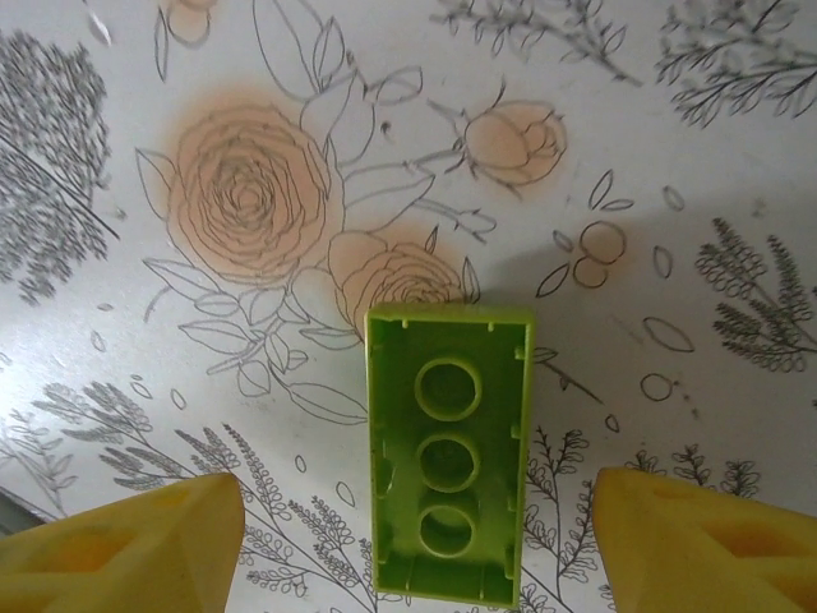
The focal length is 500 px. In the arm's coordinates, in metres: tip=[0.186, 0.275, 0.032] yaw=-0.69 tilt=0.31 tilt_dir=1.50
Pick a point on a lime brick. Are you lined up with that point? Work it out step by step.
Lime brick: pixel (447, 468)
Going straight down, the gripper lands at: (427, 467)
Error right in the picture: about 0.005 m
Error up in the picture: about -0.001 m
Picture right, in the arm's axes = (cos(yaw), sin(yaw)) = (cos(-0.69), sin(-0.69)) = (0.771, -0.637)
Picture up, in the arm's axes = (-sin(yaw), cos(yaw)) = (0.637, 0.771)
Move = error right * picture right + error up * picture up = 0.005 * (0.771, -0.637) + (-0.001) * (0.637, 0.771) = (0.003, -0.004) m
New position = tip + move = (0.186, 0.275) + (0.003, -0.004) = (0.189, 0.271) m
Distance to move = sqrt(0.003^2 + (-0.004)^2) = 0.005 m
Lined up (within 0.02 m)? 0.005 < 0.02, so yes
